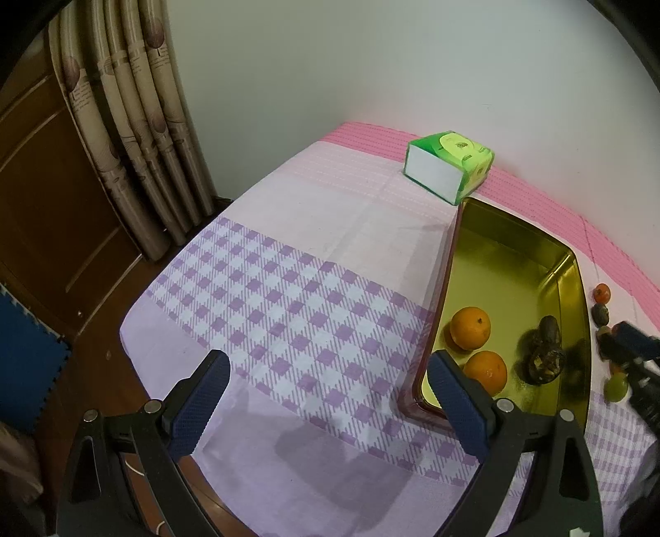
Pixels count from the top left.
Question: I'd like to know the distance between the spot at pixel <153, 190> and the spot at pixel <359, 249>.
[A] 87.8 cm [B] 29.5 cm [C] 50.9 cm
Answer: [A]

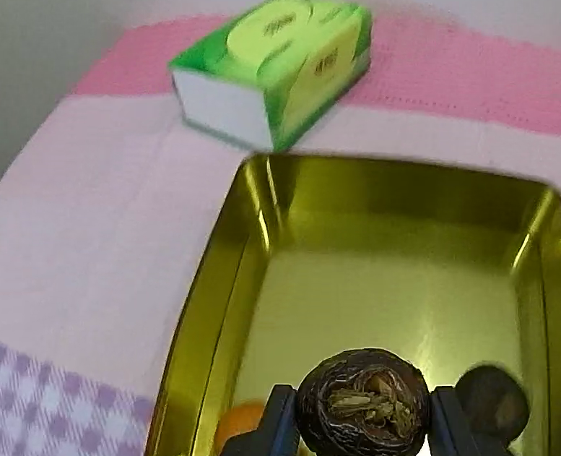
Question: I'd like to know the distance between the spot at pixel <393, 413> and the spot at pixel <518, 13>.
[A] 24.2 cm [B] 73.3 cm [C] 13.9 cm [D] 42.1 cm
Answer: [D]

